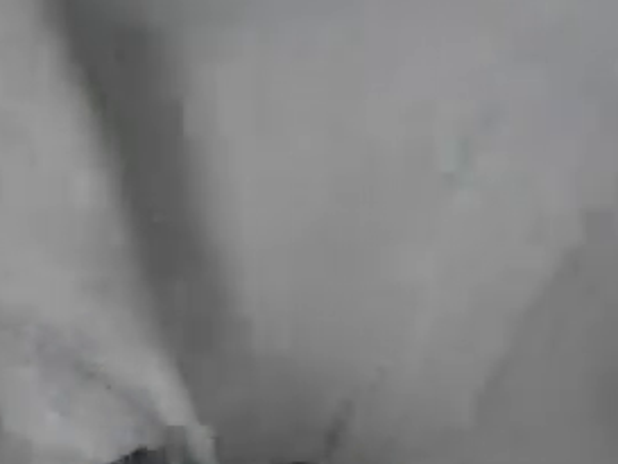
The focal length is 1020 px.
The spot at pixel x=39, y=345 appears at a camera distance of 12.8 cm.
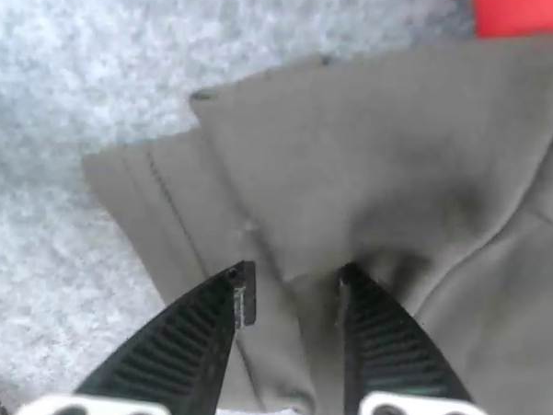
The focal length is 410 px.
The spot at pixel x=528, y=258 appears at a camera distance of 11.3 cm.
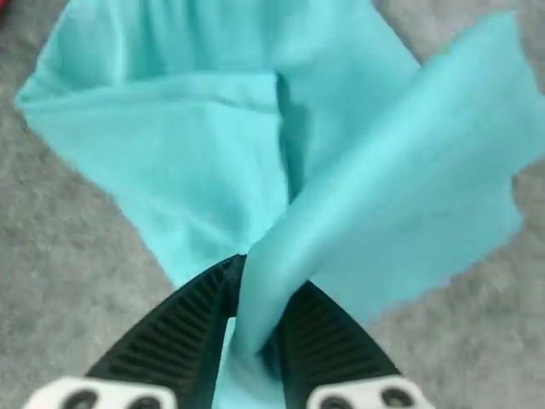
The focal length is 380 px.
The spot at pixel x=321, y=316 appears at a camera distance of 10.3 cm.
